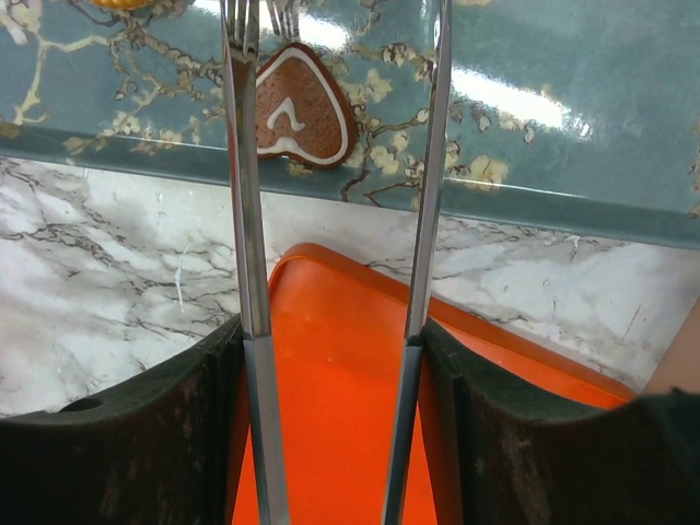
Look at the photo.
camera-to-spot at pixel (538, 322) distance: 8.3 inches.
the spot at pixel (595, 177) distance from viewpoint: 7.0 inches.
measured depth of the spot at pixel (235, 421): 4.6 inches.
less depth (the spot at pixel (363, 330) vs the spot at pixel (520, 179)): The spot at pixel (520, 179).
measured distance the spot at pixel (520, 179) to the spot at pixel (538, 322): 2.9 inches.
